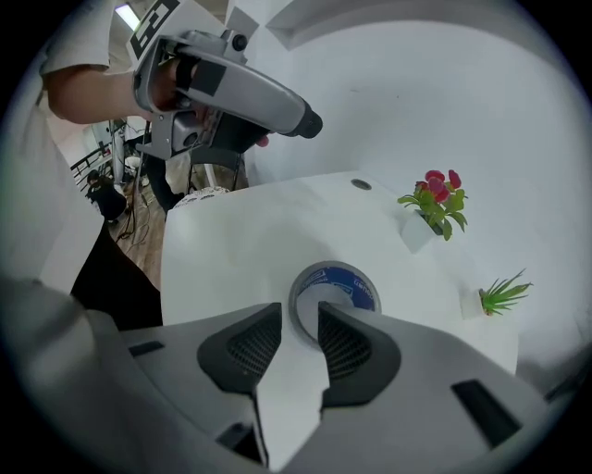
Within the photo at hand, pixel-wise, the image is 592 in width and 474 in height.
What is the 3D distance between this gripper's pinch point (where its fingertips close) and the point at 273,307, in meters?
0.017

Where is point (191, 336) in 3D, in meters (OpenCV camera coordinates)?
(-0.049, 0.046, 0.046)

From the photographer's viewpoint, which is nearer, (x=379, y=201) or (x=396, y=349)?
(x=396, y=349)

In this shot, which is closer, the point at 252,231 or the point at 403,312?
the point at 403,312

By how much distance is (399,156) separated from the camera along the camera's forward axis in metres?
0.346

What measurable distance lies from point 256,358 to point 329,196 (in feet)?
1.095

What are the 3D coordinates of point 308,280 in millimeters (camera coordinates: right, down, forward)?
(10, 47, 145)

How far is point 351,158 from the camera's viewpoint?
501 mm

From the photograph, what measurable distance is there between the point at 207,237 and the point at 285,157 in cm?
91.1

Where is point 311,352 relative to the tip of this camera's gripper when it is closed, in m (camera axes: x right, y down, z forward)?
(0.021, 0.074, 0.020)

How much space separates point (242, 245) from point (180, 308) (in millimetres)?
125

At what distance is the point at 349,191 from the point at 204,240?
1.190ft

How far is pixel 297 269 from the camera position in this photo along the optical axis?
194mm

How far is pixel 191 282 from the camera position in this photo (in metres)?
0.159

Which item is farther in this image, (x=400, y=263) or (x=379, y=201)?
(x=379, y=201)

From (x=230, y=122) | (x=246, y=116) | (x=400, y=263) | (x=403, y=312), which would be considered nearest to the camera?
(x=246, y=116)

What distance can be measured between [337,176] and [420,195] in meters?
0.275

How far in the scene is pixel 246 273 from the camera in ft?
0.596

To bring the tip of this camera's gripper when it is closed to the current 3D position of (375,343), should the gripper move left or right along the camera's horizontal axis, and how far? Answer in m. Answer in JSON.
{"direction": "right", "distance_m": 0.043}

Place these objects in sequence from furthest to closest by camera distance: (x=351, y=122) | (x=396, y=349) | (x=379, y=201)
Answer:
(x=351, y=122)
(x=379, y=201)
(x=396, y=349)

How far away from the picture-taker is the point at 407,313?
6.16 inches

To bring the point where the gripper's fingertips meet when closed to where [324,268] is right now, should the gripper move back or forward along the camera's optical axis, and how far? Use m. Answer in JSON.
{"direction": "forward", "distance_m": 0.038}

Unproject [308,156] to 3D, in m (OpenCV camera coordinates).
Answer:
(0.055, -0.440, 0.722)

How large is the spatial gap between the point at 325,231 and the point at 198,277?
21.6 cm

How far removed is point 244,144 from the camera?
13.9cm

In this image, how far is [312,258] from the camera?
0.687 ft

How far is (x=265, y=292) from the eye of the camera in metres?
0.168
